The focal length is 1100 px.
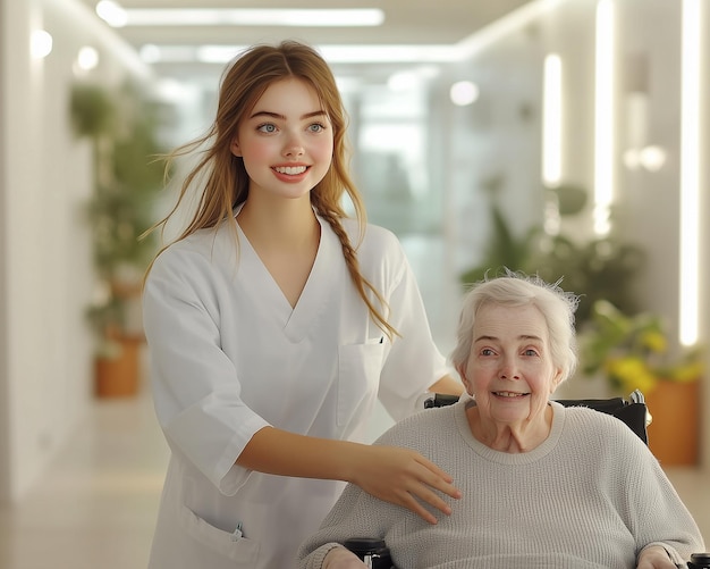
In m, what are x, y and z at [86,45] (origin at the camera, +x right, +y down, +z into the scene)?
(-1.85, -1.64, 7.58)

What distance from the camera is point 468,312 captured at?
2.06m

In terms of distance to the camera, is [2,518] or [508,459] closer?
[508,459]

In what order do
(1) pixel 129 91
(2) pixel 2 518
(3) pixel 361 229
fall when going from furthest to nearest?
(1) pixel 129 91 → (2) pixel 2 518 → (3) pixel 361 229

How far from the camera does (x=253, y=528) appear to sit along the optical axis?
2.15 m

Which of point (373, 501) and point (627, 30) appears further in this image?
point (627, 30)

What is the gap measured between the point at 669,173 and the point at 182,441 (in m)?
4.52

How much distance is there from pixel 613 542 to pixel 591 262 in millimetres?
4900

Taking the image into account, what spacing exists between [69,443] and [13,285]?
63.4 inches

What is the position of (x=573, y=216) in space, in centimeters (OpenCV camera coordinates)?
(145, -45, 729)

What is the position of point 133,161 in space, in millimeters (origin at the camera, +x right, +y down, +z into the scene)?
(-1596, -882, 7910)

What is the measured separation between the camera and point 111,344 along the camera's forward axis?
7.66 meters

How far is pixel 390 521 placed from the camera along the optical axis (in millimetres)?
2002

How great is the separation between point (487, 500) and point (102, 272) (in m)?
6.28

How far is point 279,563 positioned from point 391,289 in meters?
0.60

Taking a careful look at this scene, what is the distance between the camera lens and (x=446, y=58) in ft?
29.3

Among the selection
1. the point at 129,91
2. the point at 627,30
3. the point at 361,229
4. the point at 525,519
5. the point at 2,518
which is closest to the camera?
the point at 525,519

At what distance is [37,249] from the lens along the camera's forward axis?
5805mm

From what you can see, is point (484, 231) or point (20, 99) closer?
point (20, 99)

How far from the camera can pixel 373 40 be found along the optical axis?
8.68 metres

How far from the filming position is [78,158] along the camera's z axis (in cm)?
734

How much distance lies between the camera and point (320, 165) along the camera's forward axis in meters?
2.10

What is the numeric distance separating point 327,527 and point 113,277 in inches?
242
